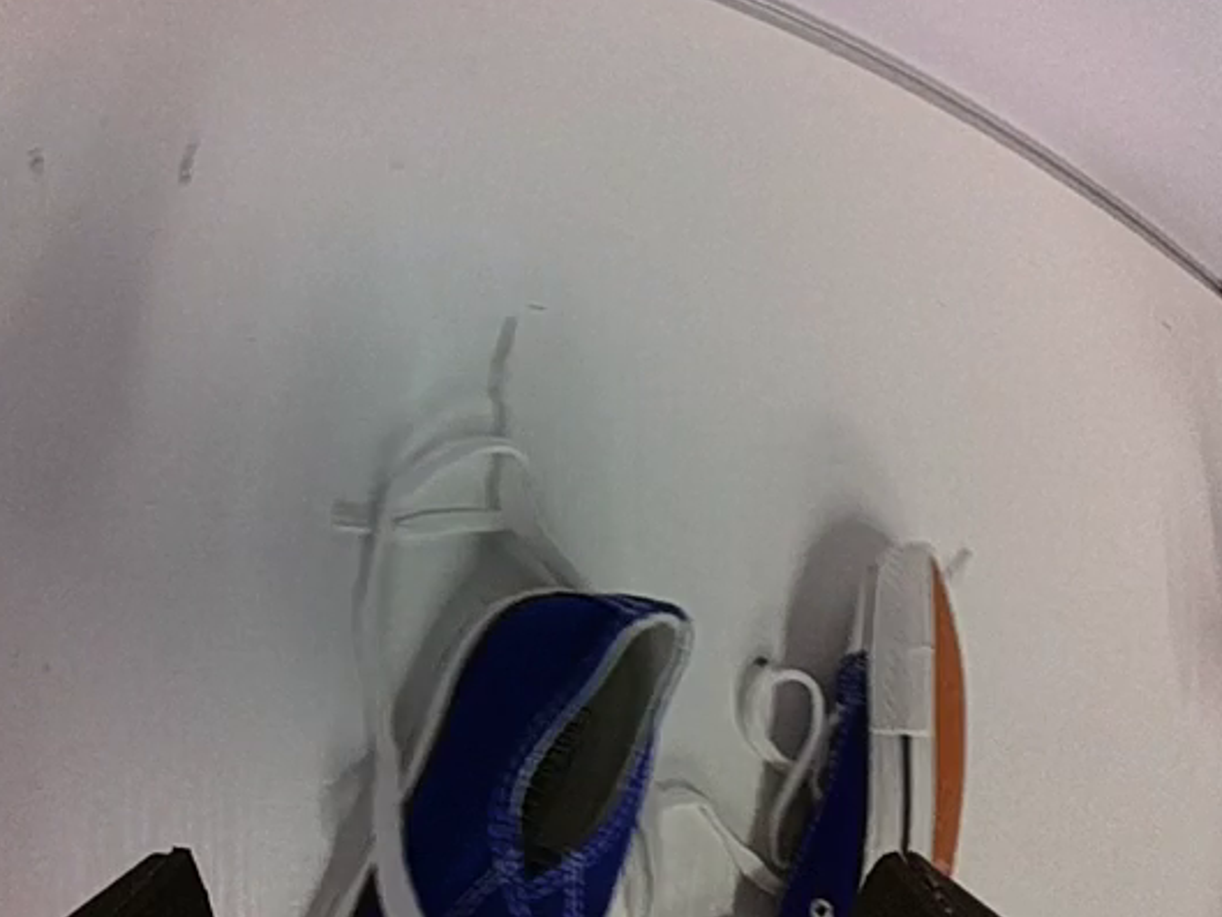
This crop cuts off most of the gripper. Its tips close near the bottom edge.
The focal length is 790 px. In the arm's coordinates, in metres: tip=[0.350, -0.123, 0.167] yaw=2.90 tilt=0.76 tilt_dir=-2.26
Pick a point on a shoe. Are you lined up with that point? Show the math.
Shoe: at (876, 763)
Where the gripper would land, going straight down: (353, 772)
Offset right in the picture ≈ 0.171 m
Offset up in the picture ≈ -0.002 m
Picture right, in the arm's axes = (cos(yaw), sin(yaw)) = (cos(2.90), sin(2.90)) = (-0.971, 0.239)
Picture up, in the arm's axes = (-sin(yaw), cos(yaw)) = (-0.239, -0.971)
Move = offset right × picture right + offset up × picture up = 0.171 × (-0.971, 0.239) + (-0.002) × (-0.239, -0.971) = (-0.166, 0.043) m
New position = tip + move = (0.350, -0.123) + (-0.166, 0.043) = (0.184, -0.080) m
Length of the move = √((-0.166)² + 0.043²) = 0.171 m
Lined up (within 0.02 m)? 0.171 ≥ 0.02, so no
